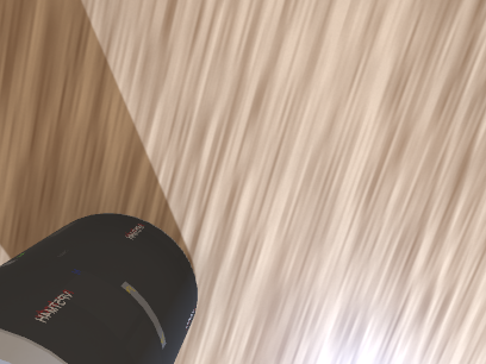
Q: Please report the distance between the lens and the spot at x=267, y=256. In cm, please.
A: 22.1 centimeters, roughly.
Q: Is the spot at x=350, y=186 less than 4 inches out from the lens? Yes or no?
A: no
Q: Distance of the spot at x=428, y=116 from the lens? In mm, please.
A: Approximately 201 millimeters.
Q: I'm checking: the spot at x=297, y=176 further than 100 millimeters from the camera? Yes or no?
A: yes
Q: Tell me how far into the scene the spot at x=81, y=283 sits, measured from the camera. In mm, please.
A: Looks like 152 millimeters.
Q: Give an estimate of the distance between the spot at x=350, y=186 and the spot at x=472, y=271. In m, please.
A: Around 0.069 meters, point to point.
